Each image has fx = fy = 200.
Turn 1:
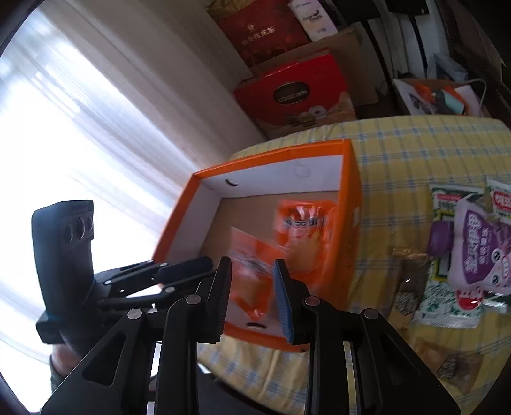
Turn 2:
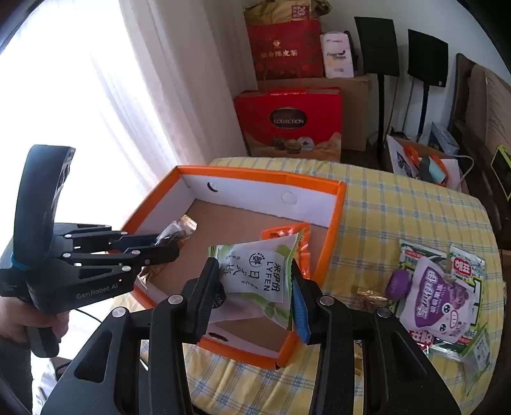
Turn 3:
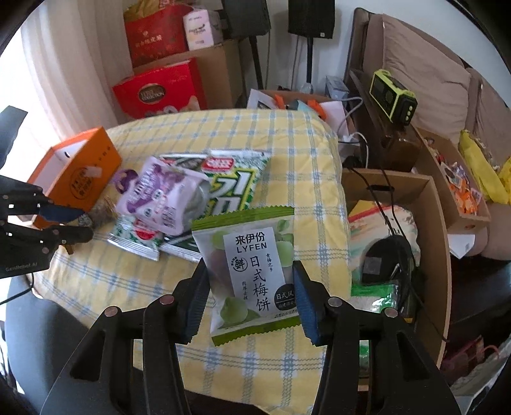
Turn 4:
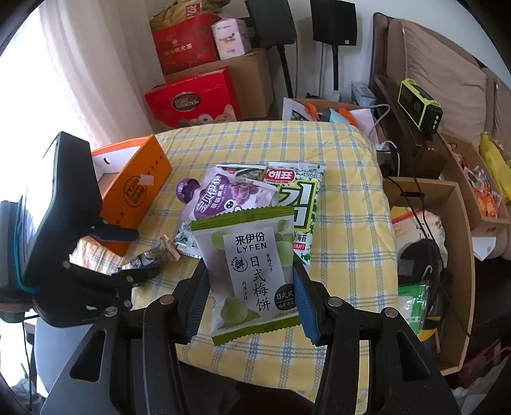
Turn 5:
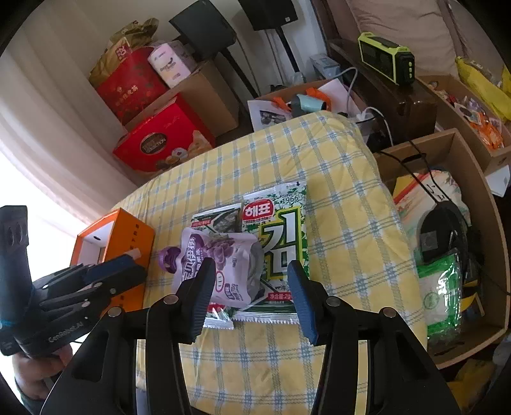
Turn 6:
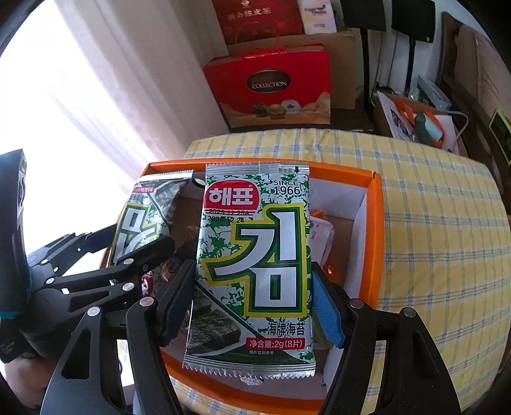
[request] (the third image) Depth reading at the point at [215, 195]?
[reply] About 19.5 centimetres.
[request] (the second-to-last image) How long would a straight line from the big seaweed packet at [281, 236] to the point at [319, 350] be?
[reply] Around 11.4 centimetres.
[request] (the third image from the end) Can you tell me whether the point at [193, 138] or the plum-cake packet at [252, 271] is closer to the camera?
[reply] The plum-cake packet at [252, 271] is nearer.
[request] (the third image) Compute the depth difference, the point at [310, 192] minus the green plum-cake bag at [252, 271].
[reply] It's 9.5 centimetres deeper.
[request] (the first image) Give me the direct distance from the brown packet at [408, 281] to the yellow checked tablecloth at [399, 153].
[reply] It's about 16.5 centimetres.
